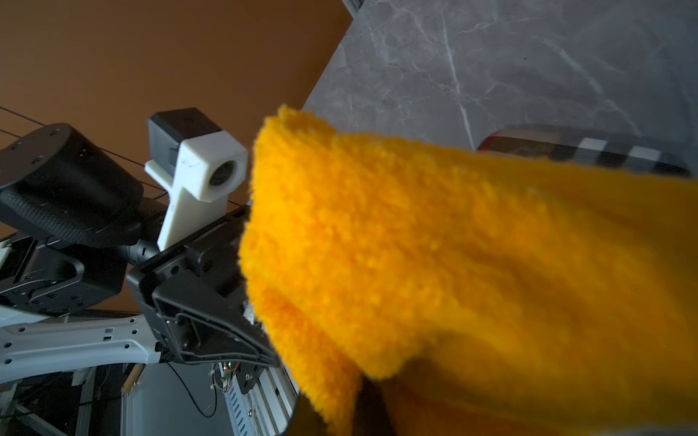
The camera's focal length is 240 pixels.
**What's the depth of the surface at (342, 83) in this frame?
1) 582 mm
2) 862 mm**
1

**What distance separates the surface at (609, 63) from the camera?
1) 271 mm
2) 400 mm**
1

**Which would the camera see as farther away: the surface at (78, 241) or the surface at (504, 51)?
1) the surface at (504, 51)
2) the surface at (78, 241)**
1

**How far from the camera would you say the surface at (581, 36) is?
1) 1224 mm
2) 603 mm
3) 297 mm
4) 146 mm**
3

